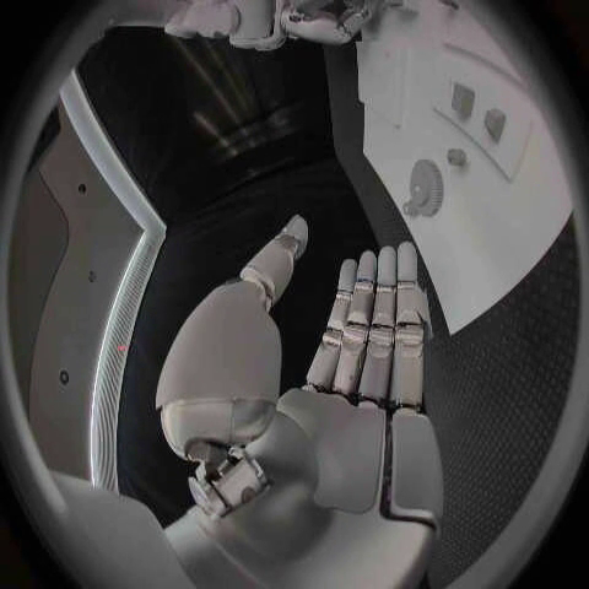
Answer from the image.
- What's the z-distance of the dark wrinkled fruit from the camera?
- There isn't a dark wrinkled fruit in this view.
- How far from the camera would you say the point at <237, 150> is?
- 107 centimeters
